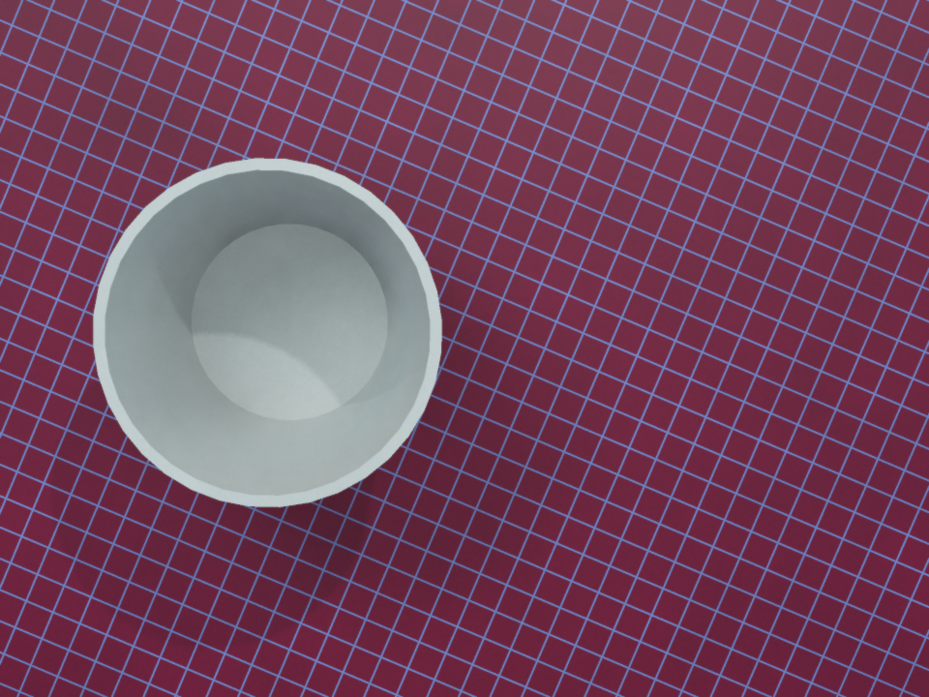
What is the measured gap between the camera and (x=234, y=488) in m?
0.594

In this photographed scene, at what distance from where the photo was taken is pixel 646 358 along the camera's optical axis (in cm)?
66.7

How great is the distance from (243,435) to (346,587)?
0.061 m

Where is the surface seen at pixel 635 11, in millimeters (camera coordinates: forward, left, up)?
(662, -49, 98)

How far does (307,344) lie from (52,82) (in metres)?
0.106

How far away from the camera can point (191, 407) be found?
0.635 metres

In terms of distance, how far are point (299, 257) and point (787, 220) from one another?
14.2cm

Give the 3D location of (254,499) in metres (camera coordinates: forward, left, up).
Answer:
(0.591, 0.054, -0.039)

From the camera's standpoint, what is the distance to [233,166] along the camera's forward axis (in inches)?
23.10

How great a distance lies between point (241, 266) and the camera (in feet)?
2.172

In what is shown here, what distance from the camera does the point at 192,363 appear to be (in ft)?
2.153

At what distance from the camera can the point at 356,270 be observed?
662 mm

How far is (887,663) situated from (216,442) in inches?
8.22

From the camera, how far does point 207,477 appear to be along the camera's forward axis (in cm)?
59.5

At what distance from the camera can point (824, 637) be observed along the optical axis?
0.671 metres

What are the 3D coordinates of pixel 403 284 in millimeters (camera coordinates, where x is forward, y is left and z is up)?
(620, 17, 17)

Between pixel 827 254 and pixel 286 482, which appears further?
pixel 827 254

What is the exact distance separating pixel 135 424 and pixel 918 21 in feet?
0.836

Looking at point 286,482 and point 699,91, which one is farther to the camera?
point 699,91

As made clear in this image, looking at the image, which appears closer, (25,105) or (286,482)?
(286,482)
